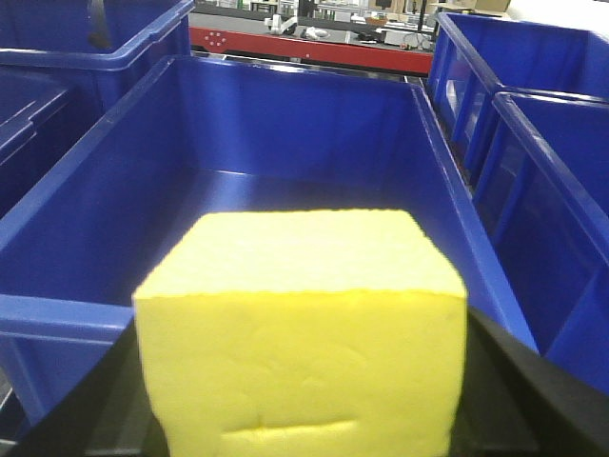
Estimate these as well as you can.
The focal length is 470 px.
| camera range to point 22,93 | 529 mm |
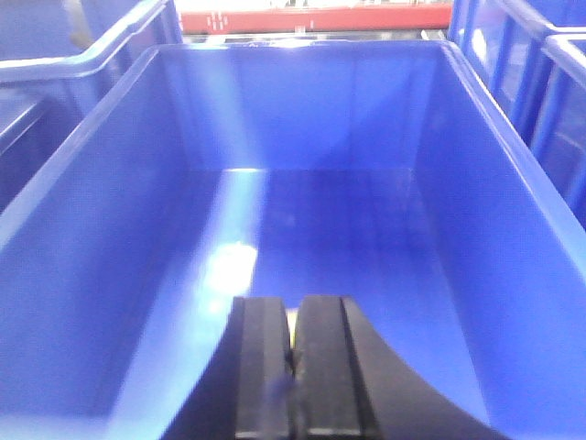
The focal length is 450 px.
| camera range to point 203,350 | 393 mm |
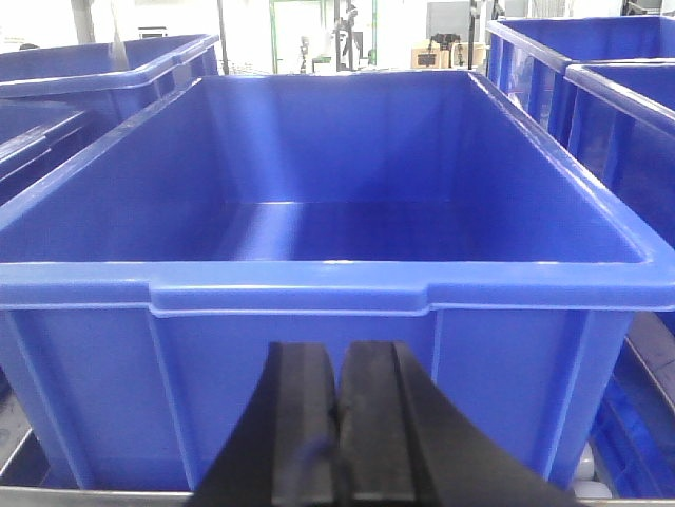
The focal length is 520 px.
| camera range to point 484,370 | 258 mm |
